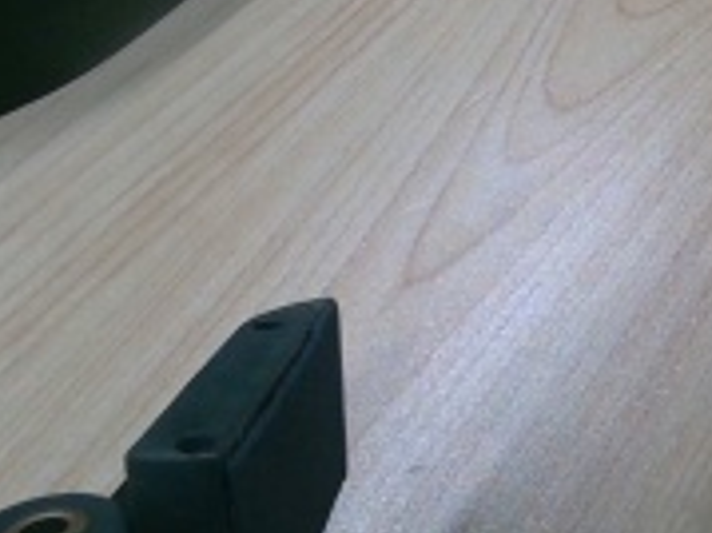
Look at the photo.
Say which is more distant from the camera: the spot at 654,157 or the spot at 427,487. The spot at 654,157.
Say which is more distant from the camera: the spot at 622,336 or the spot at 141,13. The spot at 141,13.
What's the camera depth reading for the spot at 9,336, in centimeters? Roughly 16.0 cm.
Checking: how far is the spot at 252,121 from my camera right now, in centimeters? Roughly 18.0 cm.
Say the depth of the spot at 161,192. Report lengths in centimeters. Roughly 17.3 cm.
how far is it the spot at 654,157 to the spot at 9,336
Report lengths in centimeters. Roughly 11.6 cm.
